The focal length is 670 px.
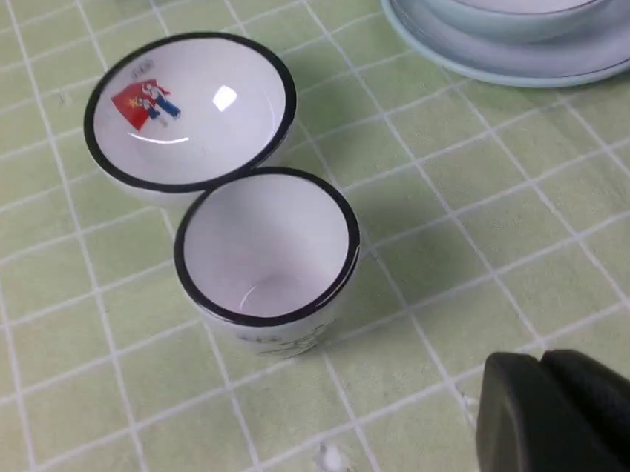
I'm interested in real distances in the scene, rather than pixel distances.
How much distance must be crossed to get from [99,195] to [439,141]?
195 millimetres

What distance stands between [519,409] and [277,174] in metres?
0.200

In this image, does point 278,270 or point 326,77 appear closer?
point 278,270

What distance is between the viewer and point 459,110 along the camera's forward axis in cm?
39.8

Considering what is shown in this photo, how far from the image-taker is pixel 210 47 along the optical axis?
1.214 feet

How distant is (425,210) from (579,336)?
0.097 m

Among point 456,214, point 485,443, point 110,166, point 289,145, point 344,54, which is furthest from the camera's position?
point 344,54

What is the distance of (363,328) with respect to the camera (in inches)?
12.87

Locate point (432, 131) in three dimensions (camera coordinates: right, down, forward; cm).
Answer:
(6.7, -6.0, 39.0)

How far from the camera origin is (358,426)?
30.1cm

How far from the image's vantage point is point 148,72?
1.229ft

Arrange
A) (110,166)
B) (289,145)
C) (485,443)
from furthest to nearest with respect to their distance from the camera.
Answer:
(289,145), (110,166), (485,443)

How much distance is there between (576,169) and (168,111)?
230 mm

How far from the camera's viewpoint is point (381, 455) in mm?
295

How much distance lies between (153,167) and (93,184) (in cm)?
4.1

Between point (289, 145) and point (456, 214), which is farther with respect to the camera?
point (289, 145)

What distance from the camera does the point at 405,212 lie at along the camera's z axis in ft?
1.187

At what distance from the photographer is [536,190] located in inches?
14.45

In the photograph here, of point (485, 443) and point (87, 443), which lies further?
point (87, 443)

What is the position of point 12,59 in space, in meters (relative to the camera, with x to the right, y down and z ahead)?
(-0.200, -0.117, 0.434)

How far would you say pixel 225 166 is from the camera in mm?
366

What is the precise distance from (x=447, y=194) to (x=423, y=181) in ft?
0.050

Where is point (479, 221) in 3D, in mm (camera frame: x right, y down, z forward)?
(86, -7, 358)
